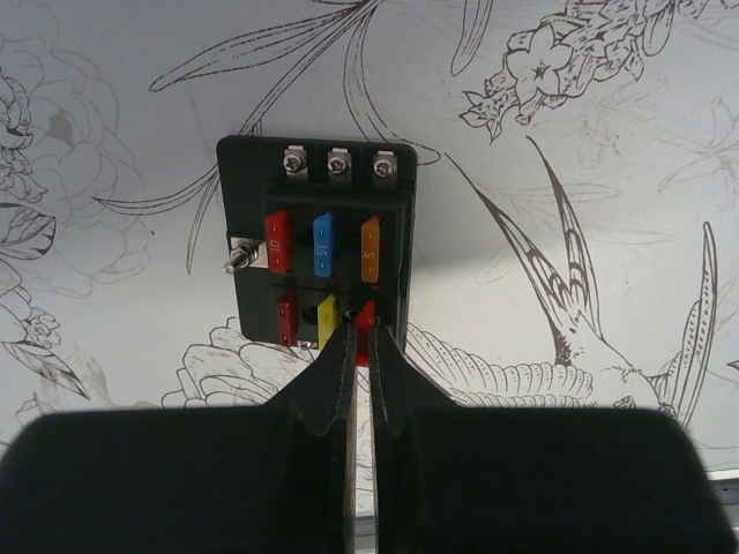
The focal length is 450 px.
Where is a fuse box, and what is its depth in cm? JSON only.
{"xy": [319, 210], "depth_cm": 14.3}
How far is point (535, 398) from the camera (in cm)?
18.6
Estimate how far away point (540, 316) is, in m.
0.17
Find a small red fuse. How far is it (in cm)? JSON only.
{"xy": [365, 320], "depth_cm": 14.5}
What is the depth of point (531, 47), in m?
0.13
